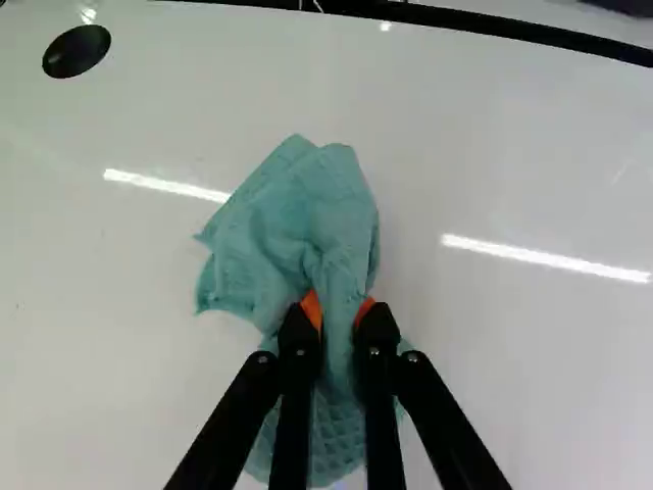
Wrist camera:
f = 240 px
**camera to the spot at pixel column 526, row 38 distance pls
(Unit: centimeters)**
28.5 cm.

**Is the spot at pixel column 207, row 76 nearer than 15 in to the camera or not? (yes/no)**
Yes.

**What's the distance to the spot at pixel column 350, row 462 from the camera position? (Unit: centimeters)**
12.9 cm.

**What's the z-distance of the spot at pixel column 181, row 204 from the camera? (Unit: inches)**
9.0 in.

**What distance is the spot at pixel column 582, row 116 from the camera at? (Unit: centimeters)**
25.1 cm.

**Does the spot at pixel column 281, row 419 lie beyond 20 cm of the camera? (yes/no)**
No.

